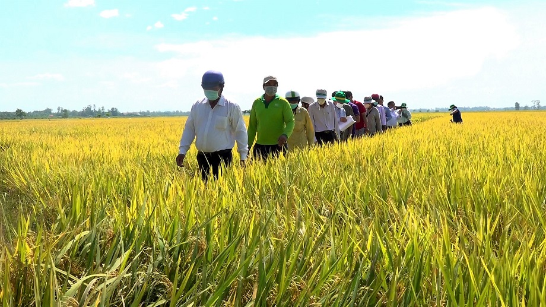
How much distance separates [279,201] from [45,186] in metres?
2.95

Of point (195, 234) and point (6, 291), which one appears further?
point (195, 234)

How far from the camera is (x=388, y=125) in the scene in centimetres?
1369

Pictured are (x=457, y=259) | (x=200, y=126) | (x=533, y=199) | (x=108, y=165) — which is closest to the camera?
(x=457, y=259)

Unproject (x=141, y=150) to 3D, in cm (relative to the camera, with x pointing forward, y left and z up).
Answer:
(738, 245, 6)

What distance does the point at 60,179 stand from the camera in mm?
4277

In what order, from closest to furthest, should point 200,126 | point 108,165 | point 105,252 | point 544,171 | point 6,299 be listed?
point 6,299 → point 105,252 → point 544,171 → point 200,126 → point 108,165

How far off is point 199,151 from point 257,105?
1160 mm

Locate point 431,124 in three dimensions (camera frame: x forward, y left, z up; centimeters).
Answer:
(1299, -520, 93)

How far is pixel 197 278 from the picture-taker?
1386 mm

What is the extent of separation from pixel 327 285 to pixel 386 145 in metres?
4.21

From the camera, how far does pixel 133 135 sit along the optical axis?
42.7ft

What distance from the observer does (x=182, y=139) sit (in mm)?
4113

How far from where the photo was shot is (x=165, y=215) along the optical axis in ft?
6.42

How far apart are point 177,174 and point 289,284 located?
3.11m

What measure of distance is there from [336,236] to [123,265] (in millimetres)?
827

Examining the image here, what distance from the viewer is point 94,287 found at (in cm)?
132

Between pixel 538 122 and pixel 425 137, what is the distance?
11337mm

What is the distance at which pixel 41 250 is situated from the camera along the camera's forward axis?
130cm

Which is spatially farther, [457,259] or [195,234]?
[195,234]

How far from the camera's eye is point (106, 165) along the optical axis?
494 centimetres

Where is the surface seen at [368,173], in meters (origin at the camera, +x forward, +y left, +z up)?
(2.99, -0.72, -0.15)
